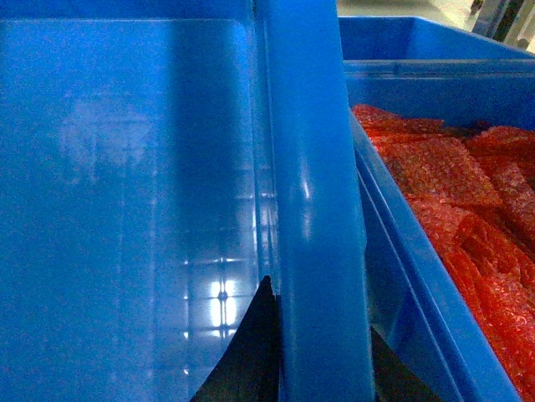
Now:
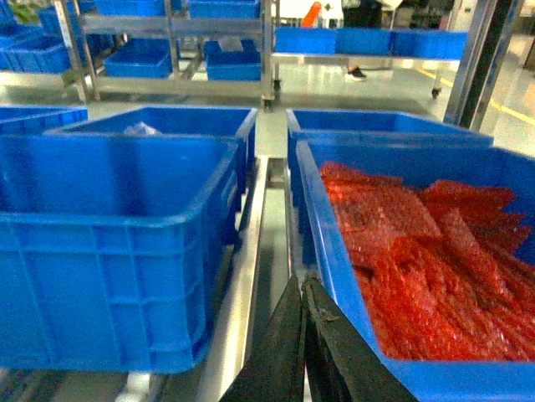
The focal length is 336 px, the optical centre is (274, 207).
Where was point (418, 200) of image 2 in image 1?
[467, 152]
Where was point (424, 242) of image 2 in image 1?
[481, 211]
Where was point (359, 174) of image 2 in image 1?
[395, 118]
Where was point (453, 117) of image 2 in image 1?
[487, 26]
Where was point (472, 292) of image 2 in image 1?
out of view
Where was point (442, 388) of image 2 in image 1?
out of view
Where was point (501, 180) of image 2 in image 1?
out of view
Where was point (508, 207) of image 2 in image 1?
out of view
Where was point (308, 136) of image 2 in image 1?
hidden
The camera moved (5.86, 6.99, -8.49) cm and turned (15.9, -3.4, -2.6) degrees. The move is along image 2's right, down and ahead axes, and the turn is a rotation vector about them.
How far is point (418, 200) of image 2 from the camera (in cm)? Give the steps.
Same point in image 1: (467, 152)
Lens distortion: small
Corrected for the turn = (467, 152) rotated by (-15.9, 3.4, 2.6) degrees = (494, 255)
Disparity in x = 494 - 418 = 76 px
Pixels from centre = 494 - 274 = 220 px
Depth = (focal length * move right - pixels from centre * move ahead) / disparity = (336 * 5.86 - 220 * (-8.49)) / 76 = (1968.96 - (-1867.8)) / 76 = 3836.76 / 76 = 50.5 cm
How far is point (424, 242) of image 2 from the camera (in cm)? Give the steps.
Same point in image 1: (481, 211)
Lens distortion: small
Corrected for the turn = (481, 211) rotated by (-15.9, 3.4, 2.6) degrees = (518, 320)
Disparity in x = 518 - 424 = 94 px
Pixels from centre = 518 - 274 = 244 px
Depth = (focal length * move right - pixels from centre * move ahead) / disparity = (336 * 5.86 - 244 * (-8.49)) / 94 = (1968.96 - (-2071.56)) / 94 = 4040.52 / 94 = 43.0 cm
